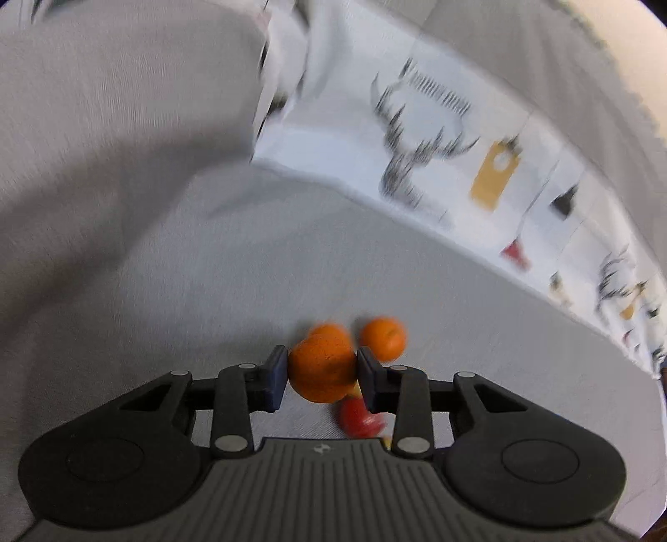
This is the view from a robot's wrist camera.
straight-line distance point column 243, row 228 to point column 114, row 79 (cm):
18
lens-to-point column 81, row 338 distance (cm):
16
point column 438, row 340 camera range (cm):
30
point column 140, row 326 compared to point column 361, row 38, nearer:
point column 140, row 326
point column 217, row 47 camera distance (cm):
17
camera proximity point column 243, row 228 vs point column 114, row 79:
point column 114, row 79
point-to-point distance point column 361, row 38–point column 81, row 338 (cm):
45
